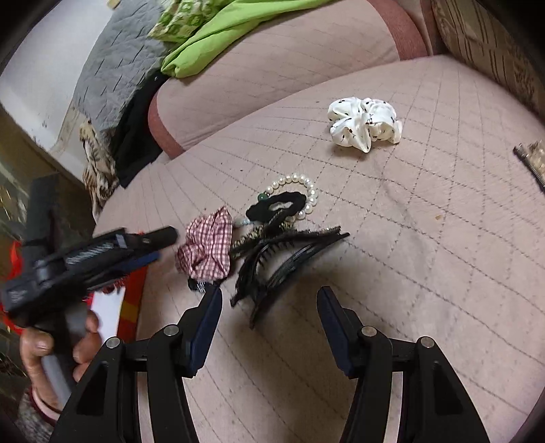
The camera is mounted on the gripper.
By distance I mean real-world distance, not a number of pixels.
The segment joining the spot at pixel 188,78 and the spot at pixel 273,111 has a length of 27 cm.
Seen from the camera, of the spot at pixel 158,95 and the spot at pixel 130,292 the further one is the spot at pixel 158,95.
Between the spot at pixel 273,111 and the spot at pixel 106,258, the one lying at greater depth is the spot at pixel 273,111.
